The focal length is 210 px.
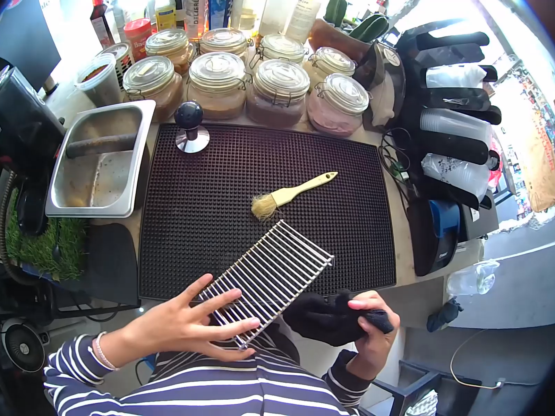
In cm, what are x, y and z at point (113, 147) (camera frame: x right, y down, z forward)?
(-21.1, -8.1, 20.8)

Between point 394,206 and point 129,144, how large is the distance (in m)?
0.474

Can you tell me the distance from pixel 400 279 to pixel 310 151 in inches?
12.23

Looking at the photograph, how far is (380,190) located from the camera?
0.402 m

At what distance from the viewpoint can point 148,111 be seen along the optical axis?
22.7cm

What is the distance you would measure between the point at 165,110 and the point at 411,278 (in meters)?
0.576

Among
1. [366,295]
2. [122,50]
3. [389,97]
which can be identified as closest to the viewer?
[366,295]

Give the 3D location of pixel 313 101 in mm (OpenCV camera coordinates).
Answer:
(73, -210, 381)

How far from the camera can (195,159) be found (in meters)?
0.327

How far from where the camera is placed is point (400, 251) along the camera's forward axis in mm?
382

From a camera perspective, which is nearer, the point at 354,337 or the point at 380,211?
the point at 354,337

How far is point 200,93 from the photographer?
1.001 feet

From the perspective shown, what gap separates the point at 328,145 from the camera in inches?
15.68

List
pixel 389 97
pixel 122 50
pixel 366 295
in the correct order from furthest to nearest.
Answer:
pixel 389 97 → pixel 122 50 → pixel 366 295

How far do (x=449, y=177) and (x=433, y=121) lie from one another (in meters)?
0.124

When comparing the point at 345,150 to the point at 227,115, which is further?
the point at 345,150

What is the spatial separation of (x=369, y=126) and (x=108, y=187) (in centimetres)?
55.5

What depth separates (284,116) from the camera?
359 mm

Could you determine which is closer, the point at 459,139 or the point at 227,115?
the point at 227,115

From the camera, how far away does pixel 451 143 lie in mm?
434

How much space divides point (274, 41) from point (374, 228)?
0.419 metres

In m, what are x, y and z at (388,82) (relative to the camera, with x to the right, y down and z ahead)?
(0.265, -0.291, 0.385)

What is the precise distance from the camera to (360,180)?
39.4 cm
